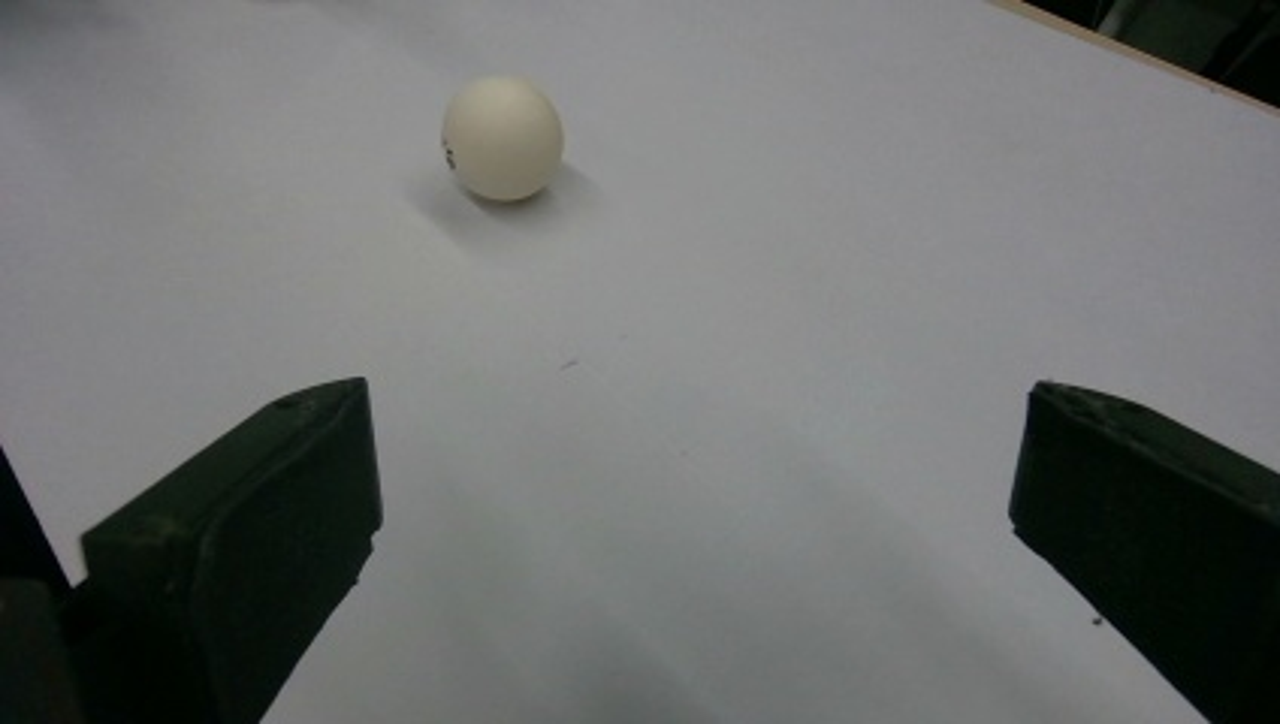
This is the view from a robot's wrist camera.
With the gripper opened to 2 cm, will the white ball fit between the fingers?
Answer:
No.
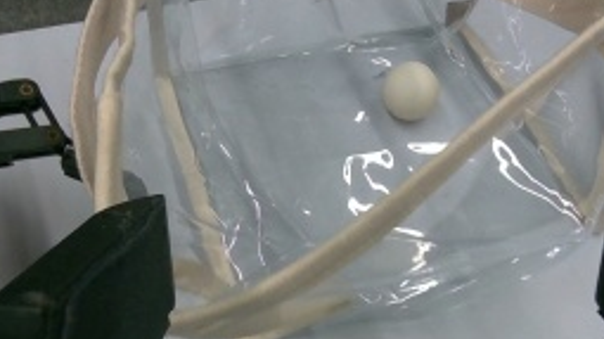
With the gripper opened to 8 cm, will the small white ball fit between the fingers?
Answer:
Yes.
